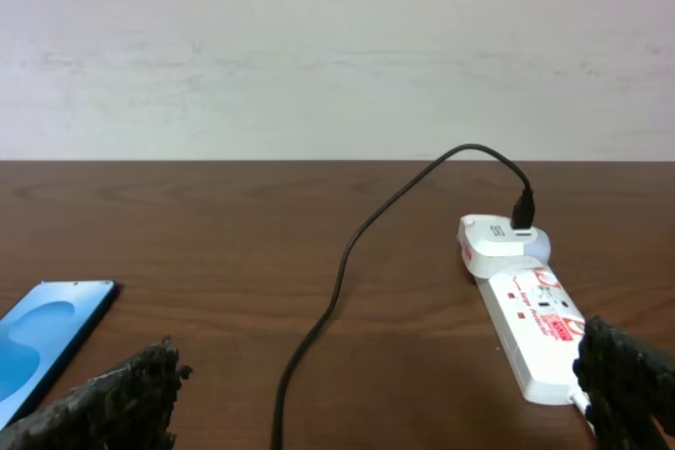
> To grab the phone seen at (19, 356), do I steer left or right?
Left
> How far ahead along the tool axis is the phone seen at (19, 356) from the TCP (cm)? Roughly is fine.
15 cm
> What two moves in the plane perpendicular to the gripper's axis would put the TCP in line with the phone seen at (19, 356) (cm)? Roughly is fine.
Left by 25 cm and down by 14 cm
